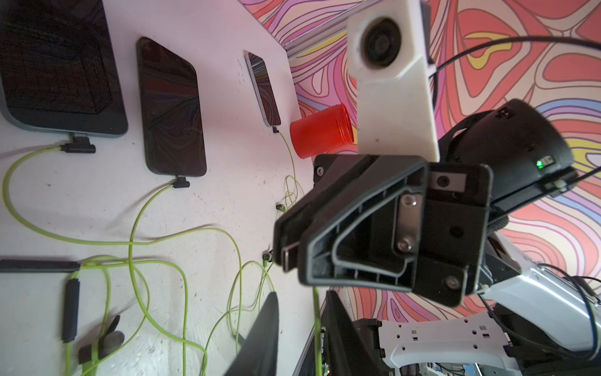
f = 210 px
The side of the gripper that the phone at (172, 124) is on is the left.
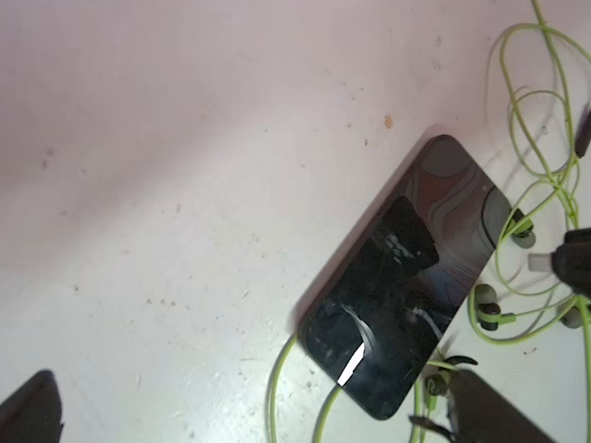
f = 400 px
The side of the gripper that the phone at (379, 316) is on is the right.
